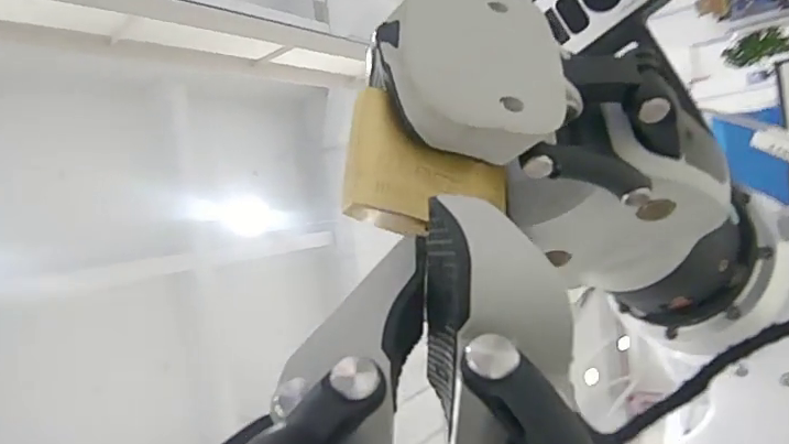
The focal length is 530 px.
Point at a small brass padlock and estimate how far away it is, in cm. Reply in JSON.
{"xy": [394, 179], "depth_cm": 12.3}
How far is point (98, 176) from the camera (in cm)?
303.3
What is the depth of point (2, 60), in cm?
273.5
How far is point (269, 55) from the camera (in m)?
3.595
